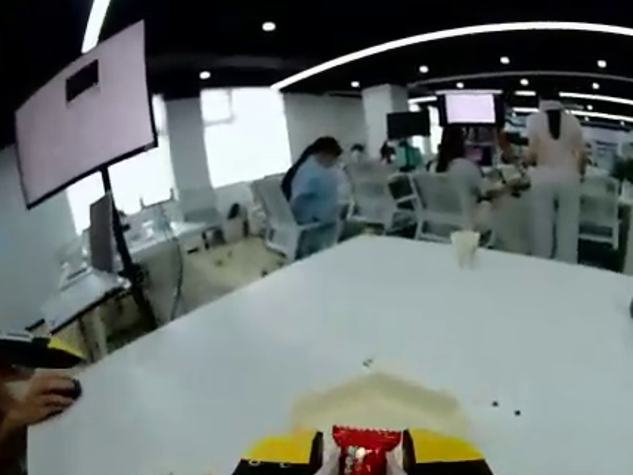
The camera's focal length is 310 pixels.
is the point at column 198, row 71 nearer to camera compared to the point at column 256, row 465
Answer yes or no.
no
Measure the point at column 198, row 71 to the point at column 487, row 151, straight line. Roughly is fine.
My estimate is 3.9 meters.
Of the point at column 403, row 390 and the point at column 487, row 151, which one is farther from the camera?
The point at column 487, row 151 lies farther out.
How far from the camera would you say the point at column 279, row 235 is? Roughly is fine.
About 2.2 meters from the camera.
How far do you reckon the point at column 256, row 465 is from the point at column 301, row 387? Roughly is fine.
Estimated: 0.4 meters.
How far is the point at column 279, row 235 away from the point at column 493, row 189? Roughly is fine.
Approximately 1.7 meters.
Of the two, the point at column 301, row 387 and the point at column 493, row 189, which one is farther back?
the point at column 493, row 189
